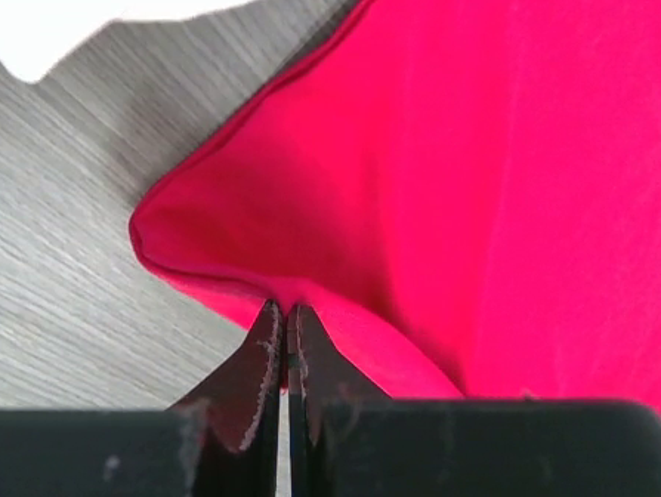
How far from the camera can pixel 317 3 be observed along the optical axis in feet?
0.613

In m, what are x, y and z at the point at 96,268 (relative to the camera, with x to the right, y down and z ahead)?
(-0.081, 0.007, 0.198)

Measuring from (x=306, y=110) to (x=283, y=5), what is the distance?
37mm

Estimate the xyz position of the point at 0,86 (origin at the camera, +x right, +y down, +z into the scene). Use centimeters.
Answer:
(-9.1, -4.5, 15.5)

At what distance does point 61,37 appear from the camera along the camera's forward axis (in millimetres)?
114

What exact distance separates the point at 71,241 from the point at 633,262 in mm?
336

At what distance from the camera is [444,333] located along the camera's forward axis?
12.58 inches

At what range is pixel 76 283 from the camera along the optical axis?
0.197m

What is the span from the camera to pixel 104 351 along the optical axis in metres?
0.218

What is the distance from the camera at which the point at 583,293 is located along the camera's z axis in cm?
36.7

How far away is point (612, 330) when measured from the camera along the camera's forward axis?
0.413 metres

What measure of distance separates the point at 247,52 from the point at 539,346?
0.920 feet

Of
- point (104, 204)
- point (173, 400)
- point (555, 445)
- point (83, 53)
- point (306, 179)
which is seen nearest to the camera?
point (555, 445)

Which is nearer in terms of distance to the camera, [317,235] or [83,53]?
[83,53]

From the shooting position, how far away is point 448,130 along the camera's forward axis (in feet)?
0.798

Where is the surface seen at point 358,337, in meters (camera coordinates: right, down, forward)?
(0.012, 0.041, 0.266)

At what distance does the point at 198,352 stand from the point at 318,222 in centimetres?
7.4

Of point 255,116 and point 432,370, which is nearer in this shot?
point 255,116

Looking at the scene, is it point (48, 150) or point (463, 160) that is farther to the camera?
point (463, 160)

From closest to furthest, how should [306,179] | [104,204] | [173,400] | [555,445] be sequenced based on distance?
[555,445], [104,204], [306,179], [173,400]

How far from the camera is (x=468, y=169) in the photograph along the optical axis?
26.2cm

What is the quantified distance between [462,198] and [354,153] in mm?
70

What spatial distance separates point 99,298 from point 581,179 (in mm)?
240
